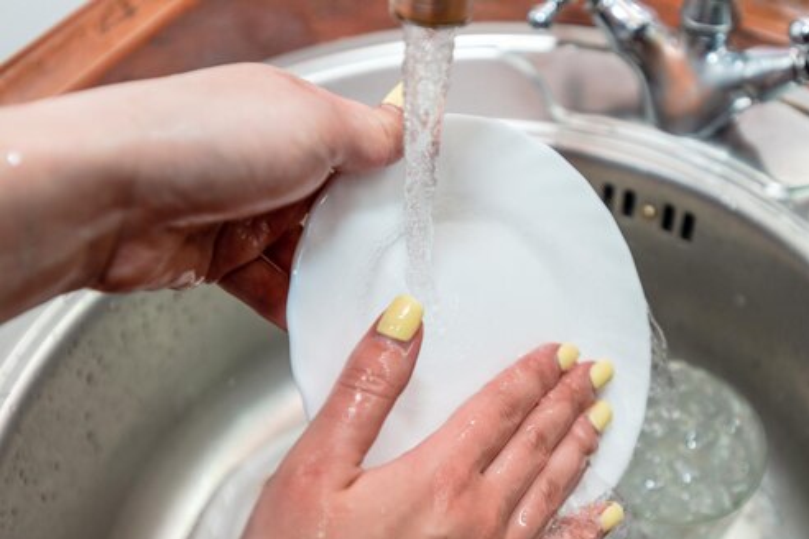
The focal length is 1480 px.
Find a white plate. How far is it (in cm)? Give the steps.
Pixel: (482, 286)
Edges: (298, 257), (647, 313)
Span in pixels = √((647 - 298)² + (313 - 257)²) = 353 px
True span ≈ 13.8 cm
Depth = focal length · true span / span in pixels = 1480 · 13.8 / 353 = 57.9 cm
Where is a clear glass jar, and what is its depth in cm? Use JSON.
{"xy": [684, 479], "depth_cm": 67.9}
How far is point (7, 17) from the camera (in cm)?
76.9
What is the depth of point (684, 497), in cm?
67.1
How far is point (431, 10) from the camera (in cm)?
45.6
